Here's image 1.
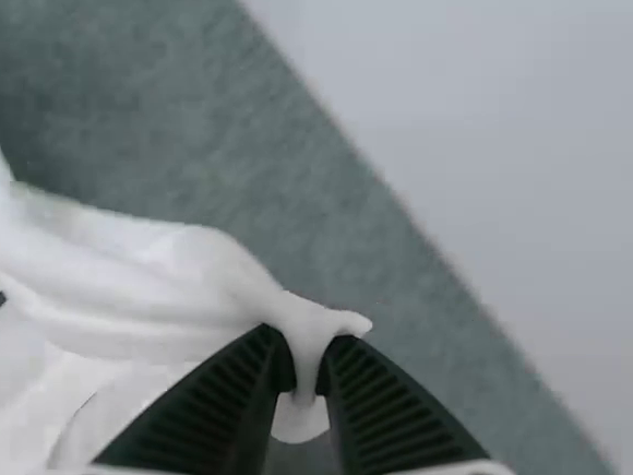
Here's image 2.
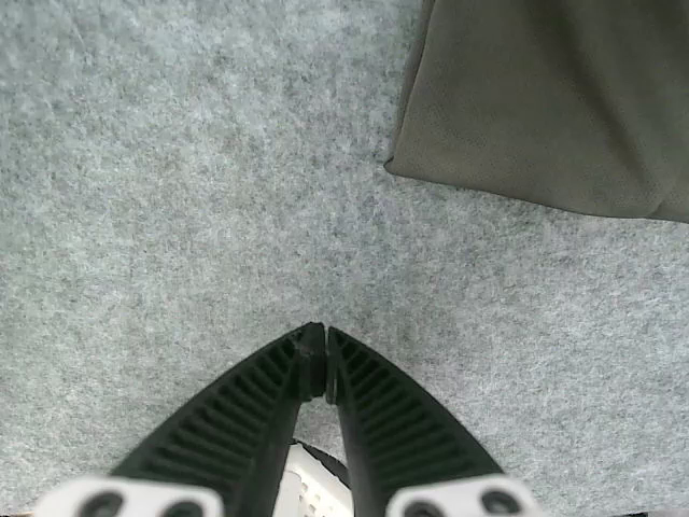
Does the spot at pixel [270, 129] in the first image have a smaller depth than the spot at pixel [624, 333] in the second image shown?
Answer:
No
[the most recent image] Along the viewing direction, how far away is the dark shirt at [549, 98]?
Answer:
About 17.6 cm
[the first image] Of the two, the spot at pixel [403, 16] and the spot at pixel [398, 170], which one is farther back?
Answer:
The spot at pixel [398, 170]
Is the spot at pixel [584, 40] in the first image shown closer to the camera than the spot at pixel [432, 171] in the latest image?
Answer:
No
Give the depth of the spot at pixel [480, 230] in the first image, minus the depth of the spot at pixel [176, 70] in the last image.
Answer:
21.6 cm
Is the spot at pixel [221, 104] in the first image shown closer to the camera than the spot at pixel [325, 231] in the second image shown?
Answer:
No
